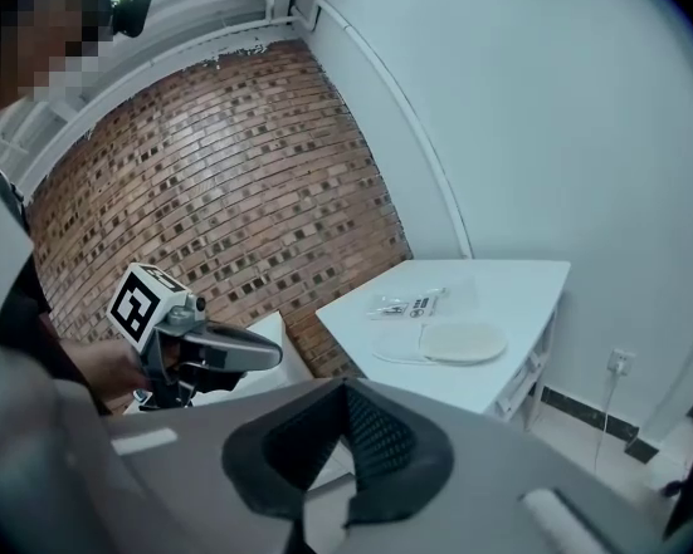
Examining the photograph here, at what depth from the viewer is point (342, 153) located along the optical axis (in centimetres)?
96.7

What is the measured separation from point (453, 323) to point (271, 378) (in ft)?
1.623

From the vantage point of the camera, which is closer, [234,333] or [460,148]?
[234,333]

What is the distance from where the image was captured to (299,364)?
2.758 feet

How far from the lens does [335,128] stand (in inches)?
36.96

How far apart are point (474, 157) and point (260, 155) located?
954mm

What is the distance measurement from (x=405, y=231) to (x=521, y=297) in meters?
0.820

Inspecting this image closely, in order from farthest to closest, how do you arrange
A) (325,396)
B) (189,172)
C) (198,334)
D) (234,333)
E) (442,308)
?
(189,172), (442,308), (234,333), (198,334), (325,396)

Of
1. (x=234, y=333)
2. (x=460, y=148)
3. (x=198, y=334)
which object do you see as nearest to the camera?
(x=198, y=334)

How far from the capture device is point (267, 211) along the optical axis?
874mm

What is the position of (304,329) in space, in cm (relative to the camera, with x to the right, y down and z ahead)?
(-22.3, 28.3, 98.3)

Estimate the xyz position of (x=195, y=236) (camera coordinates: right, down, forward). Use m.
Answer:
(-0.726, -0.200, 0.770)

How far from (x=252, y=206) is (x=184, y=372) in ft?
2.877

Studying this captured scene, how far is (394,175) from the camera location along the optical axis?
950 mm

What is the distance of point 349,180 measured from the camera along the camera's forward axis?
99.3cm

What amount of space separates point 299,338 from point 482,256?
968 mm

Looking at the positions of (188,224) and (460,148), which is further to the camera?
(188,224)

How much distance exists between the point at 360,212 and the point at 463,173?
55.7 cm

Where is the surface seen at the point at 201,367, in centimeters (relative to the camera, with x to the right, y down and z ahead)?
(-14.8, 9.1, 15.4)

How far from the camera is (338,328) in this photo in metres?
0.639

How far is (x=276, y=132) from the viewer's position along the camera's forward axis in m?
0.841

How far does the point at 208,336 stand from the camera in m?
0.167

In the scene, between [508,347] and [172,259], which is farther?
[172,259]
